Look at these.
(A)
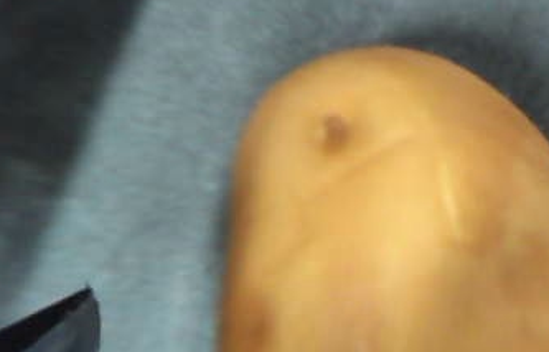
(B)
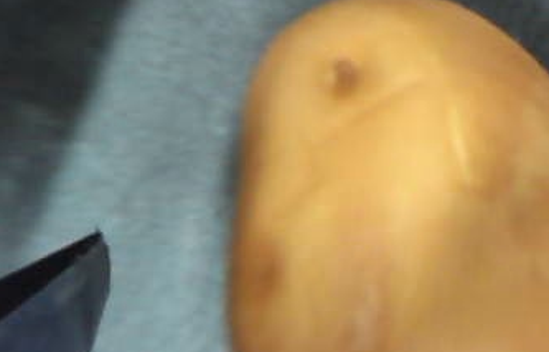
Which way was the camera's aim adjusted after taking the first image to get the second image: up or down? Down.
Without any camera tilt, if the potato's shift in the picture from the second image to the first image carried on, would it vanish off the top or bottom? Bottom.
